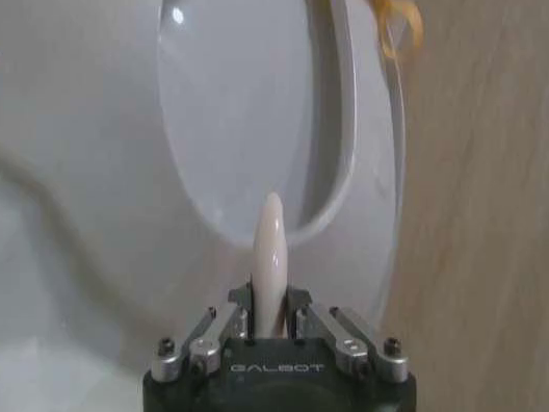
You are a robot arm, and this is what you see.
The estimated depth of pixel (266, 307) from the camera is 7.0 inches.
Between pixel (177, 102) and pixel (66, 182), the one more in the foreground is pixel (66, 182).
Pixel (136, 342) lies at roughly 9.7 inches from the camera.
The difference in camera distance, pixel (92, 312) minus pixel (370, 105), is -5.4 inches.
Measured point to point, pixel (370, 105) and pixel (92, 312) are 11.9 inches apart.
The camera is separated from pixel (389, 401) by 4.4 inches.
